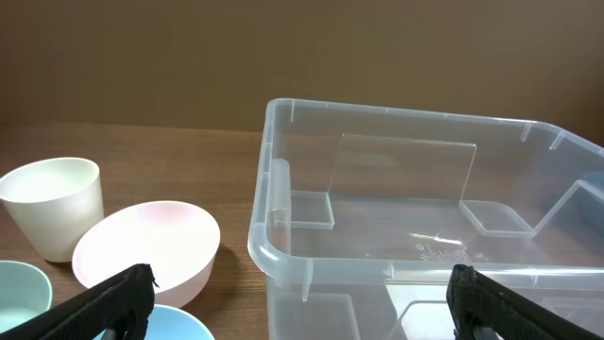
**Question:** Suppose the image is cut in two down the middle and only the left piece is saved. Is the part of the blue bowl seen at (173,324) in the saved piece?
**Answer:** yes

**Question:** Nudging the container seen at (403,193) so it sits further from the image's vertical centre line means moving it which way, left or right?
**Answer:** right

